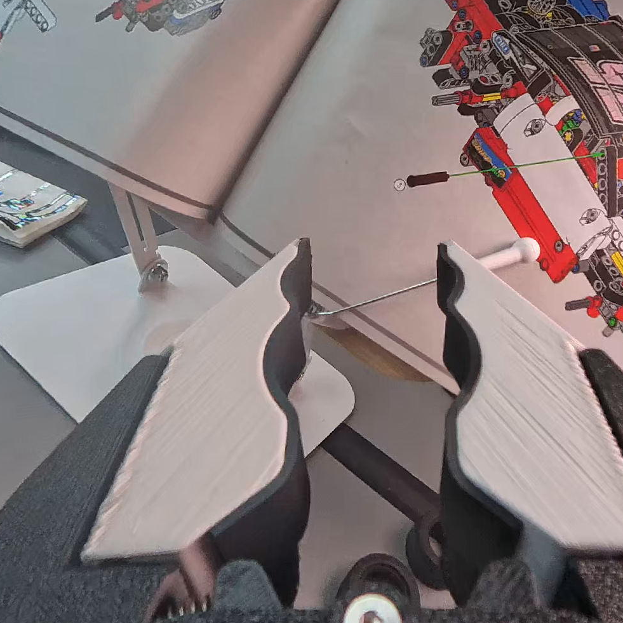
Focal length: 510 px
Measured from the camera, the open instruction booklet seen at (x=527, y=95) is 181 mm away.
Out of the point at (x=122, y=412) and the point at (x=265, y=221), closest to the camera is the point at (x=122, y=412).
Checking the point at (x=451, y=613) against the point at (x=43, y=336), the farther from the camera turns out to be the point at (x=43, y=336).
